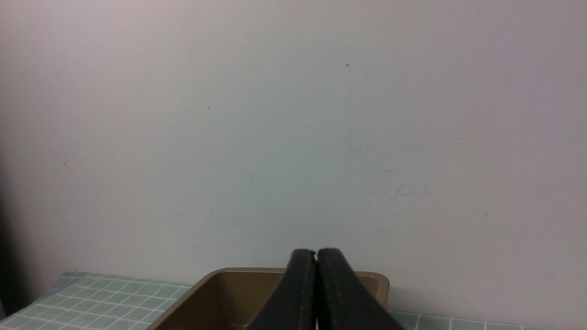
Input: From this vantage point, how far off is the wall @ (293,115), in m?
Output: ~0.668 meters
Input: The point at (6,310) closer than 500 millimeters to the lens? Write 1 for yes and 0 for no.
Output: 0
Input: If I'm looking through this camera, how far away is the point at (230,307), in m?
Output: ~0.696 meters
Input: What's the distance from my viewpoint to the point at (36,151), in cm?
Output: ~94.2 centimeters
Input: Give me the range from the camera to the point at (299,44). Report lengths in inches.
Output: ~24.8 inches
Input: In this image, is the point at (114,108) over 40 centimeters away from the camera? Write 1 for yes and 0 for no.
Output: 1
